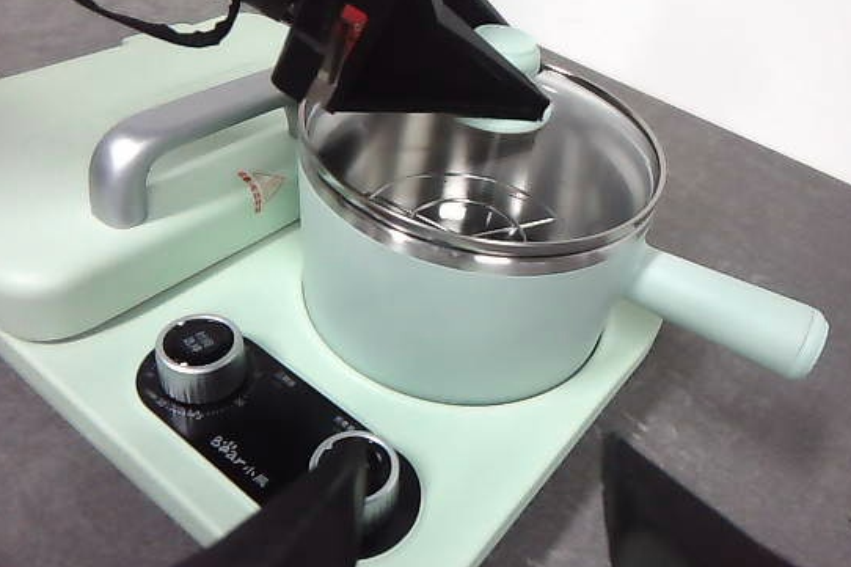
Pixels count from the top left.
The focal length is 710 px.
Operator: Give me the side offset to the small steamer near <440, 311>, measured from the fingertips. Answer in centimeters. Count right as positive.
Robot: -1.7
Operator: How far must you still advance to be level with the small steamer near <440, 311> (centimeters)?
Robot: 14.6
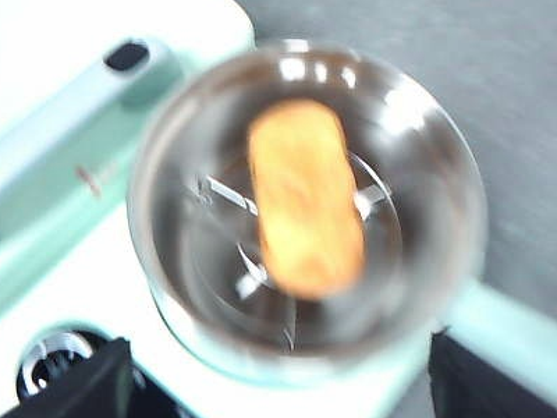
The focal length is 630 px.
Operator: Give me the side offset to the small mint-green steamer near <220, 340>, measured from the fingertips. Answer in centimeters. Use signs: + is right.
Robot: -2.3
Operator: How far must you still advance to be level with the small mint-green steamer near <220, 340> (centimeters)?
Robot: 10.2
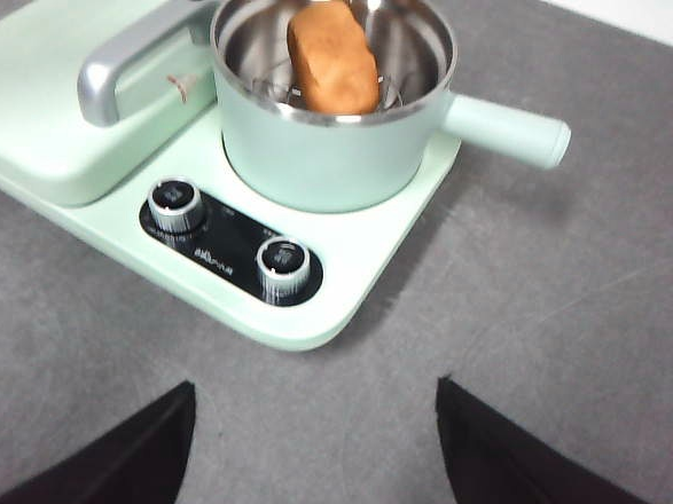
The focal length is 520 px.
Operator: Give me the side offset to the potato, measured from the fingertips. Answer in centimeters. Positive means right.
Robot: 1.1
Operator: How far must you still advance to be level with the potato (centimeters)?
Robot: 24.9
